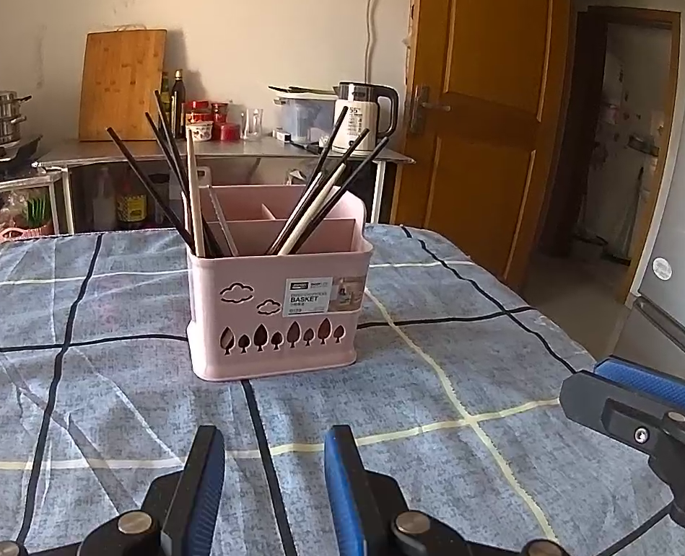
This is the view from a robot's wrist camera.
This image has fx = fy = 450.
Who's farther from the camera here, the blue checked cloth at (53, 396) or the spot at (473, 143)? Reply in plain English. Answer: Checking the blue checked cloth at (53, 396) against the spot at (473, 143), the farther from the camera turns out to be the spot at (473, 143).
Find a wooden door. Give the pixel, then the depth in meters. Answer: (489, 72), 1.54 metres
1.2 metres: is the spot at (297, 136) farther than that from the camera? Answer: yep
